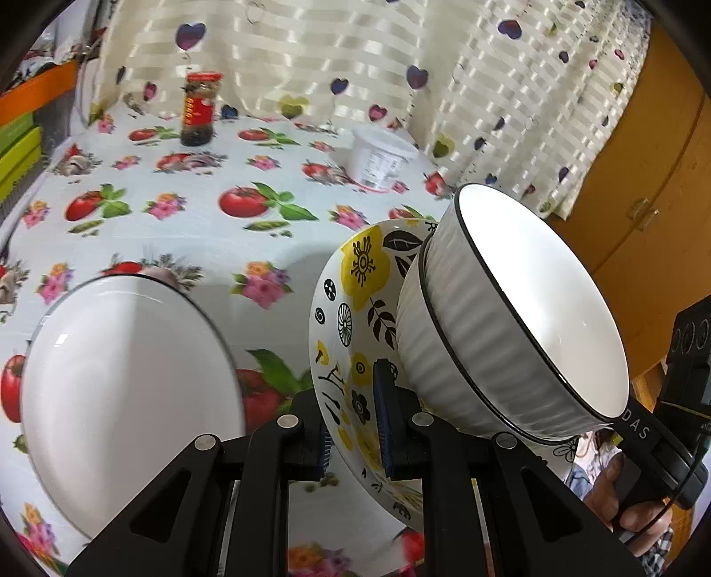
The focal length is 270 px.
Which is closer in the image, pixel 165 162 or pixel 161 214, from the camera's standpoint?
pixel 161 214

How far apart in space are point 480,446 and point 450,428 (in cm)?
1.2

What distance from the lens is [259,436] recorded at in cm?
6.8

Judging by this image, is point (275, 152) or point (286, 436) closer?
point (286, 436)

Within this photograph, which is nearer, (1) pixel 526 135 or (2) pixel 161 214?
(2) pixel 161 214

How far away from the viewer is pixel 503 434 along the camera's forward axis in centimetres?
6.7

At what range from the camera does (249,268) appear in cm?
25.6

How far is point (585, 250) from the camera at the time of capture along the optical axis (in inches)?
27.36

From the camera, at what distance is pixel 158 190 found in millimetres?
277

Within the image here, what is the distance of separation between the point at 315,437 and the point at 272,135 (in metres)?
0.571

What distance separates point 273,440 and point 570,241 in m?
1.091

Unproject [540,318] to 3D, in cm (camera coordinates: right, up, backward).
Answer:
(11.3, -1.3, -13.7)

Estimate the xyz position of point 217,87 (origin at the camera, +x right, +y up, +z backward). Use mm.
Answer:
(-226, 350, -311)

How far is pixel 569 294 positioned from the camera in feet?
0.425

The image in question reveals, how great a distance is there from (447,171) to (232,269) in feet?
2.316

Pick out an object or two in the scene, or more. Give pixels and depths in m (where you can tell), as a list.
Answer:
- smooth white plate [125, 399]
- tomato-print tablecloth [214, 248]: 0.255 m
- glossy flower-patterned bowl [351, 310]

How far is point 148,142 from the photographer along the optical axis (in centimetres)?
33.9

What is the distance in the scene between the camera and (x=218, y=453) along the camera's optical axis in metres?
0.061
